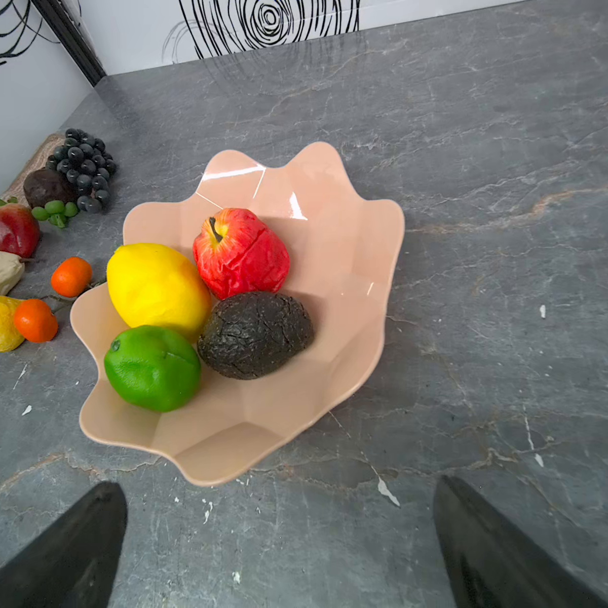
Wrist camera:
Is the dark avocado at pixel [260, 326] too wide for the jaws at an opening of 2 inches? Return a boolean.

True

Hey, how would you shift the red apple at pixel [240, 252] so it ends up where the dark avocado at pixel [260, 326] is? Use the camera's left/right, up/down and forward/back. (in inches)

Right by 0.6 inches, then down by 1.9 inches, then back by 0.9 inches.

